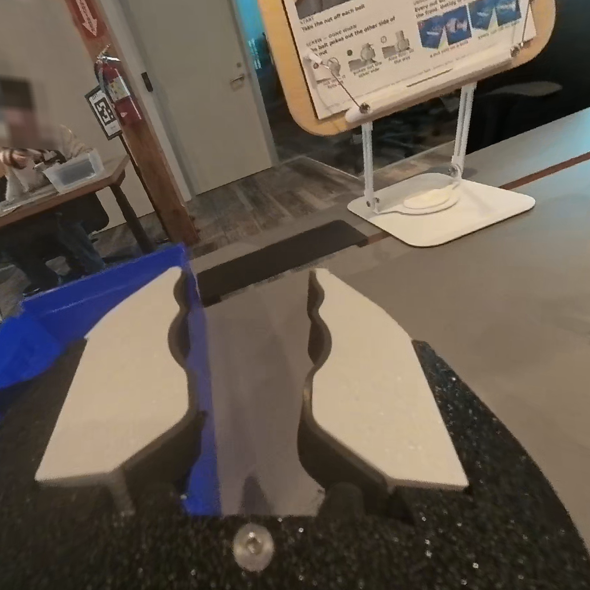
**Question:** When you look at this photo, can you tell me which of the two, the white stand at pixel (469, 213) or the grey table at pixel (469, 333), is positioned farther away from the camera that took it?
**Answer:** The white stand.

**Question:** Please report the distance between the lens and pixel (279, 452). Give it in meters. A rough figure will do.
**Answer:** 0.28 meters.

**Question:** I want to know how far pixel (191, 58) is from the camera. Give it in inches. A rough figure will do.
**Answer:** 127 inches.

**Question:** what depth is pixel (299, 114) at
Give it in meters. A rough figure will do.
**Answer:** 0.44 meters.

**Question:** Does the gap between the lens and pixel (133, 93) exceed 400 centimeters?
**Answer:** No.

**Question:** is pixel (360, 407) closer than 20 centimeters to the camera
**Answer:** Yes.

